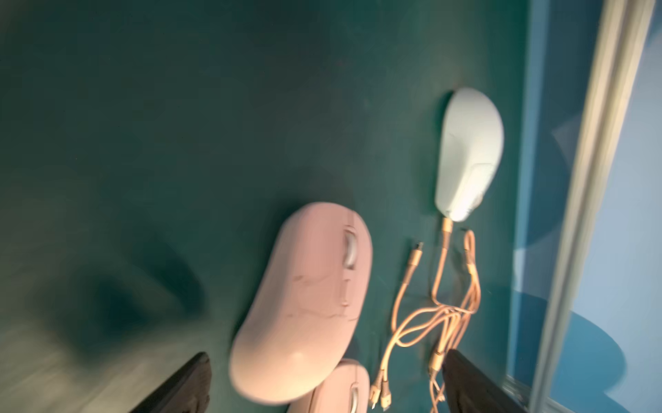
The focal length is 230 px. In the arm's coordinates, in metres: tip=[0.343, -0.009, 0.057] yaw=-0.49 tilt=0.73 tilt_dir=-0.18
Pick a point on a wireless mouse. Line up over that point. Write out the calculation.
Wireless mouse: pixel (295, 333)
Going straight down, the gripper lands at: (311, 339)
Gap right in the image ≈ -0.005 m
Gap up in the image ≈ 0.004 m
Image right, in the arm's axes = (cos(yaw), sin(yaw)) = (cos(-0.49), sin(-0.49)) = (0.882, -0.471)
Image up, in the arm's axes = (-sin(yaw), cos(yaw)) = (0.471, 0.882)
Move = gap right × image right + gap up × image up = -0.005 × (0.882, -0.471) + 0.004 × (0.471, 0.882) = (-0.003, 0.006) m
New position = tip + move = (0.343, -0.009) + (-0.003, 0.006) = (0.340, -0.003) m
Length of the move = √((-0.003)² + 0.006²) = 0.007 m
Already lined up (within 0.02 m)? 0.007 < 0.02, so yes
